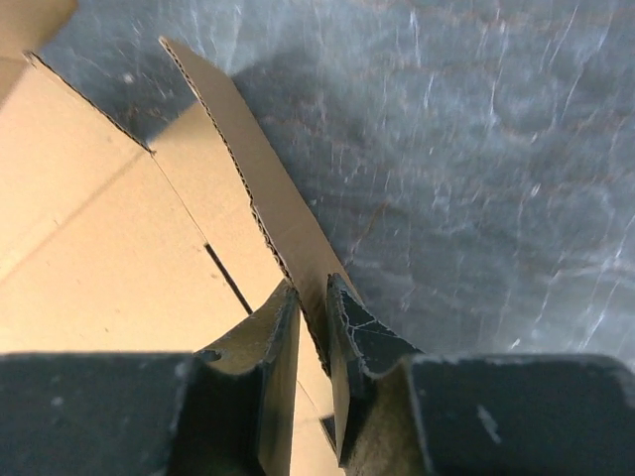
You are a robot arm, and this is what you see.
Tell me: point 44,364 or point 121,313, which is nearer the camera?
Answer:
Point 44,364
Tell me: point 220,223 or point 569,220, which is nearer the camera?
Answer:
Point 569,220
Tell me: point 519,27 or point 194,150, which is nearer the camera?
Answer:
Point 519,27
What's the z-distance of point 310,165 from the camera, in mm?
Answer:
179 mm
